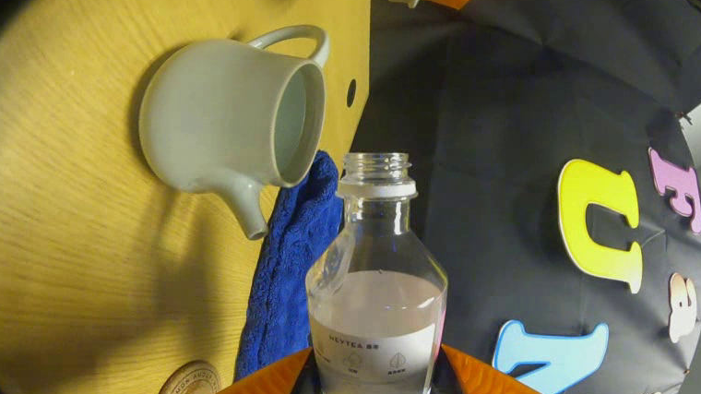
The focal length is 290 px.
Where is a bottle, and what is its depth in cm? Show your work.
Pixel: (378, 276)
Edge pixels: (308, 303), (445, 303)
Apparent size = 445 - 308 = 137 px
Real size: about 5.1 cm
Distance = focal length * real size / apparent size = 290 * 5.1 / 137 = 10.8 cm
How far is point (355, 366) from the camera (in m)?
0.098
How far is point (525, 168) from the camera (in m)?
0.615
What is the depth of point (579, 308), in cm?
50.2
